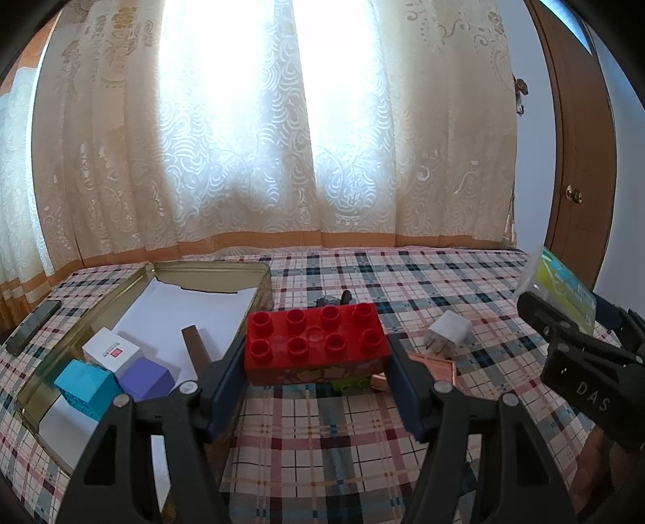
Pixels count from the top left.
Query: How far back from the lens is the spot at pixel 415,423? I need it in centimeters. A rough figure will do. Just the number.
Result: 6
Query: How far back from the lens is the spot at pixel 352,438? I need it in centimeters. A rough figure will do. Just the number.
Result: 15
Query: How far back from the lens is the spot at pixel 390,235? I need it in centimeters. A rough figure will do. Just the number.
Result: 46
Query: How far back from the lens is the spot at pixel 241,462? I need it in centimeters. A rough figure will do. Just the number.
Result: 13
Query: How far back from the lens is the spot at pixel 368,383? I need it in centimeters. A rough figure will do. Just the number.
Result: 19
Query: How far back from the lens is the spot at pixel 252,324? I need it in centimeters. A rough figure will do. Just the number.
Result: 10
